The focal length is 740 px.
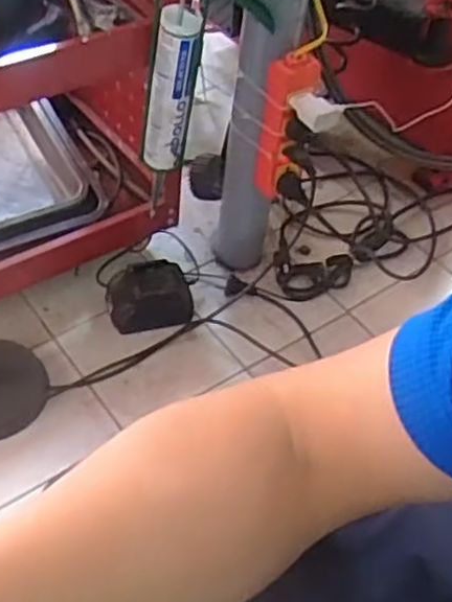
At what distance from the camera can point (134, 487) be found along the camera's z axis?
1.013ft

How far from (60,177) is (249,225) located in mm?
298

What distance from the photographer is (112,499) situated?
11.92 inches

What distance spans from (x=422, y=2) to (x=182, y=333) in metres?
0.554

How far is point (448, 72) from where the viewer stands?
108.1 cm

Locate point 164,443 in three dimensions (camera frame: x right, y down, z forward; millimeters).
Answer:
(-27, 64, 328)

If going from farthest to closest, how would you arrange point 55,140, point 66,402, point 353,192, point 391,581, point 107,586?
point 353,192 → point 55,140 → point 66,402 → point 391,581 → point 107,586

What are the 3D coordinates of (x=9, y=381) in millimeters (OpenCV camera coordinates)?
(-288, 108, 968)

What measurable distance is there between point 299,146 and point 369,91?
0.227m

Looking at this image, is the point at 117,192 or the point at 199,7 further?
the point at 117,192

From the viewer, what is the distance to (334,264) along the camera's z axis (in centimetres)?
115.6

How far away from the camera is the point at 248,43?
3.025 feet

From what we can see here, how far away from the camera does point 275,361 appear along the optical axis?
1040 millimetres

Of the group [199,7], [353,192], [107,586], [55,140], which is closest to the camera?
[107,586]

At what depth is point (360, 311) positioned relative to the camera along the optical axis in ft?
3.657

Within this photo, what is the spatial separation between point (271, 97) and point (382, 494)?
643mm

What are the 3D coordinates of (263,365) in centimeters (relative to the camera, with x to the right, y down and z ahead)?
(5.1, 9.0, 104.0)

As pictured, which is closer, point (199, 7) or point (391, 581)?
point (391, 581)

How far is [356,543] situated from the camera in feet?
1.293

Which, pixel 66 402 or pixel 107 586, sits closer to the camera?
pixel 107 586

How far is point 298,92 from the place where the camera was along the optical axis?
2.919 ft

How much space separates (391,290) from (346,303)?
0.244ft

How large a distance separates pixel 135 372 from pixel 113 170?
359mm
